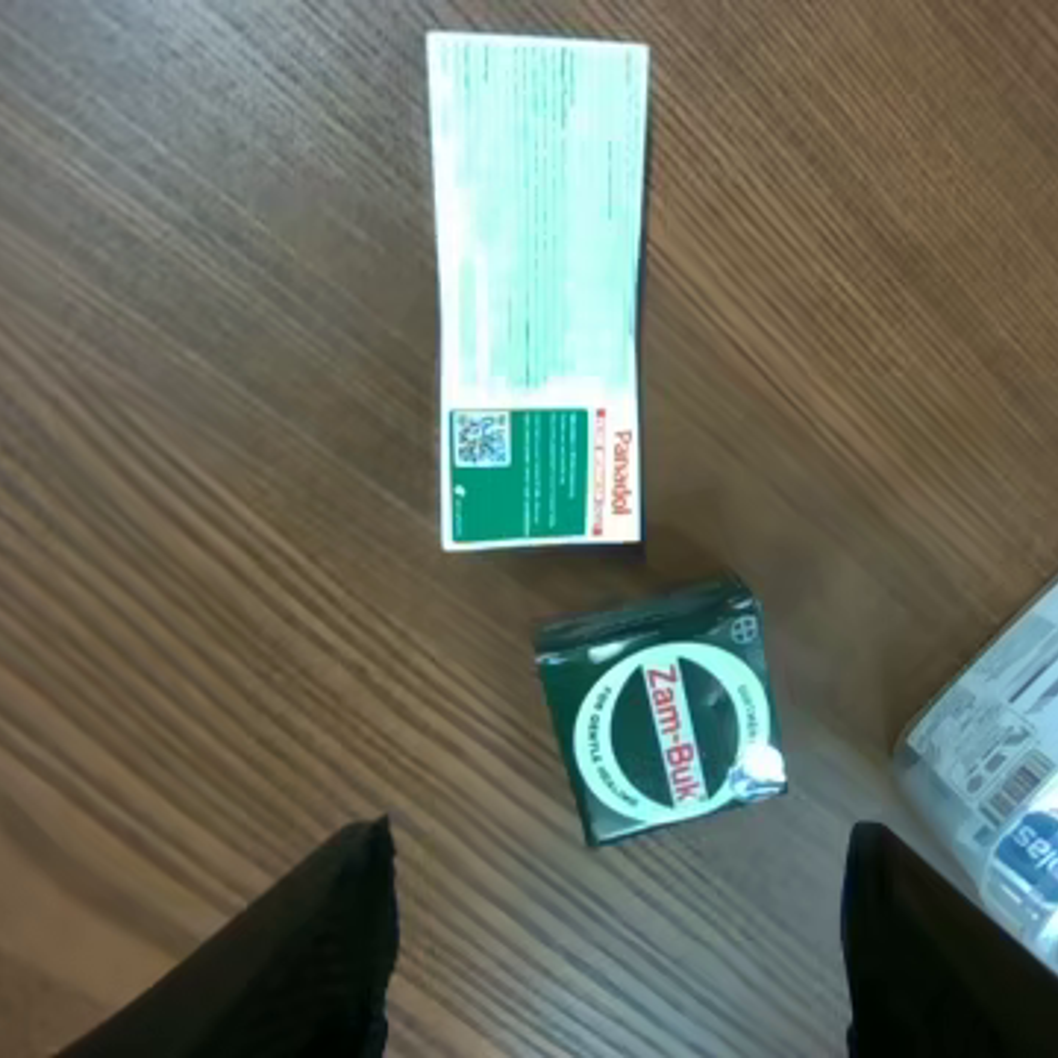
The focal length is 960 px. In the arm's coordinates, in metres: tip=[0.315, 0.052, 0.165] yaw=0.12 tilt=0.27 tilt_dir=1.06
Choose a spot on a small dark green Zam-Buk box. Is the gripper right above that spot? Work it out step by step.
Small dark green Zam-Buk box: at (653, 671)
Going straight down, the gripper lands at: (525, 524)
Offset right in the image ~ 0.033 m
Offset up in the image ~ -0.041 m
Image right, in the arm's axes = (cos(yaw), sin(yaw)) = (cos(0.12), sin(0.12)) = (0.993, 0.120)
Image up, in the arm's axes = (-sin(yaw), cos(yaw)) = (-0.120, 0.993)
Move = offset right * image right + offset up * image up = 0.033 * (0.993, 0.120) + (-0.041) * (-0.120, 0.993) = (0.038, -0.037) m
Target = tip + move = (0.315, 0.052) + (0.038, -0.037) = (0.353, 0.015) m
Length of the move = sqrt(0.038**2 + (-0.037)**2) = 0.053 m
Lined up (within 0.02 m)? 0.053 >= 0.02, so no
